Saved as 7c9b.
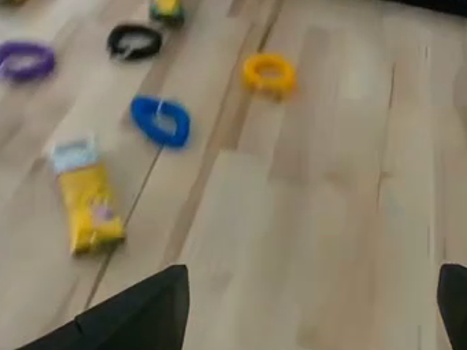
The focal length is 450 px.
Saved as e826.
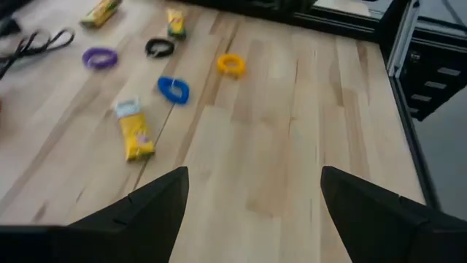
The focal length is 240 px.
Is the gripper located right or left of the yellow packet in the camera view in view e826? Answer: Right
